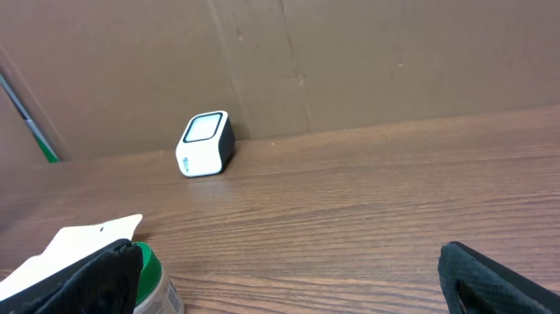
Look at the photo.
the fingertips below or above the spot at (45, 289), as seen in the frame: Above.
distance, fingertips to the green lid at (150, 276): 22.5cm.
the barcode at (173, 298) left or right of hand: Left.
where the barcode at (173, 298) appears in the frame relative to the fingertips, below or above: Below.
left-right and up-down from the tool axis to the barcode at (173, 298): Left: 11.9cm, then down: 18.3cm.
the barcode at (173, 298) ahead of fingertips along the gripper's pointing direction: 12.9cm.
